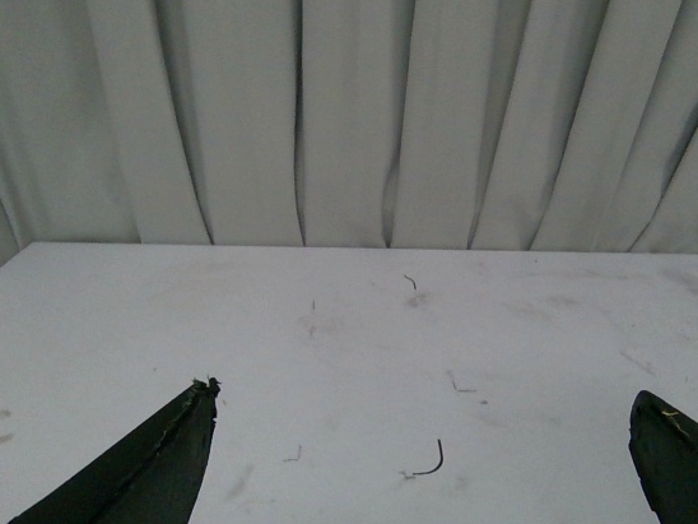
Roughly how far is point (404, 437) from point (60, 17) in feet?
1.784

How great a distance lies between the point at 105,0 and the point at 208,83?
119 millimetres

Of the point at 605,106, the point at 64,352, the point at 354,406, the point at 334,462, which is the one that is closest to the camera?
the point at 334,462

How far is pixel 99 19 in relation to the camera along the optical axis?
530mm

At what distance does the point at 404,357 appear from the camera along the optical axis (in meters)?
0.505

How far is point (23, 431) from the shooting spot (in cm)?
42.1

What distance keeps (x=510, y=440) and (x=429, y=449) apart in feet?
0.227

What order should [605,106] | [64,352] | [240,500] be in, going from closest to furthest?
[240,500]
[64,352]
[605,106]

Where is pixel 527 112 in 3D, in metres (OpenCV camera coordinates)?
(0.205, -0.171, 0.578)

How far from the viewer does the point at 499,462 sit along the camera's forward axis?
39.3 cm

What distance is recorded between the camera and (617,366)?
0.496m

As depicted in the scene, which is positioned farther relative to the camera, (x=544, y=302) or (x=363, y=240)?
(x=363, y=240)

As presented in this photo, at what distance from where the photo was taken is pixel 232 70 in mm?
559

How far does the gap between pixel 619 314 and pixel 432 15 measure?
1.276ft

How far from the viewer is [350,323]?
1.821 feet

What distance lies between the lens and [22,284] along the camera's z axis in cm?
61.5

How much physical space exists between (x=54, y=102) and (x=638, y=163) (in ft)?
2.269

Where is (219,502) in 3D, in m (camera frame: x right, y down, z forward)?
(-0.092, 0.172, 0.360)

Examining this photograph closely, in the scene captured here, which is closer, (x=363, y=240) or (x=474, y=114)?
(x=474, y=114)

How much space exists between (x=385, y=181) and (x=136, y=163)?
0.299m

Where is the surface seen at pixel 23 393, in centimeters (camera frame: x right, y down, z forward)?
(-29.1, 11.8, 46.1)

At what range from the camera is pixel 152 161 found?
24.33 inches

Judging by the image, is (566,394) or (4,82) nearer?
(566,394)
